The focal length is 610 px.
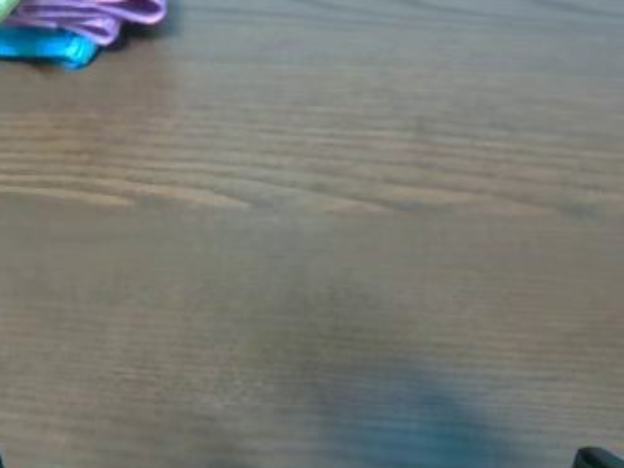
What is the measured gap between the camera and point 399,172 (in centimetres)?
33.9

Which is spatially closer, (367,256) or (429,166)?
(367,256)

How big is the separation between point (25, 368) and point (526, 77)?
13.59 inches

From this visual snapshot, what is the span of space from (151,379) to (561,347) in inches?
6.82

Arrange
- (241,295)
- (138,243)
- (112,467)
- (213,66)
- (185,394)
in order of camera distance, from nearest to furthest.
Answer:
(112,467)
(185,394)
(241,295)
(138,243)
(213,66)

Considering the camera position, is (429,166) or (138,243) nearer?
(138,243)

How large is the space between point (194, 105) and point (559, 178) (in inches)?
8.61

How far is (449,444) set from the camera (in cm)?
22.8

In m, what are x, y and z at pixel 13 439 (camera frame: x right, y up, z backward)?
(-0.115, -0.079, -0.223)

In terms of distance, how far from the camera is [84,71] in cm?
40.7

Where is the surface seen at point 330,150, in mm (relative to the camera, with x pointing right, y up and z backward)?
(10, 48, -351)

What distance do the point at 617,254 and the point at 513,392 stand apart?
0.101 m

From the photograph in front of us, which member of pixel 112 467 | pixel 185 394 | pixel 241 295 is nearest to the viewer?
pixel 112 467

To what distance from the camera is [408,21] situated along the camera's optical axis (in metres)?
0.459

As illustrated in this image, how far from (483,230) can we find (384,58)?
16.8 cm

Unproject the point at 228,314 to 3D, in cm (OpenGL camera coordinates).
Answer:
(-3.8, -3.6, -26.8)

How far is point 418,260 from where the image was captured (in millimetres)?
293

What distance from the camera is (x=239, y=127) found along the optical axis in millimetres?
366

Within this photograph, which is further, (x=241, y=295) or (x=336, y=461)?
(x=241, y=295)

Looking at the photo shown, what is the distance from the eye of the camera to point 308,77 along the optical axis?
0.405 m

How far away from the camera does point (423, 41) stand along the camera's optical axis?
1.443ft

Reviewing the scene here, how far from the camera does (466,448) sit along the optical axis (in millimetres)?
227

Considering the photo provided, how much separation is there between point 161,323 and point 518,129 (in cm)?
23.8
